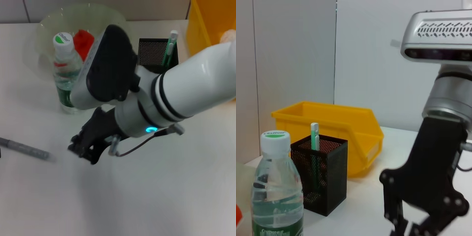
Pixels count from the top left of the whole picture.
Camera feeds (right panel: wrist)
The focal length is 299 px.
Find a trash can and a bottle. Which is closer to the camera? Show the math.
Trash can: pixel (339, 125), depth ≈ 58.1 cm
Bottle: pixel (277, 197), depth ≈ 31.7 cm
Comparison: 31.7 < 58.1
Answer: bottle
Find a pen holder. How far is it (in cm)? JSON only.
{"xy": [322, 177], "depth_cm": 47.2}
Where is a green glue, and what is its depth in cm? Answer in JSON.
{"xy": [314, 142], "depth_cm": 52.5}
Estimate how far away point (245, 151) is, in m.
0.68
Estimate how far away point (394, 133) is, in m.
0.91
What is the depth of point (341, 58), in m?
1.01
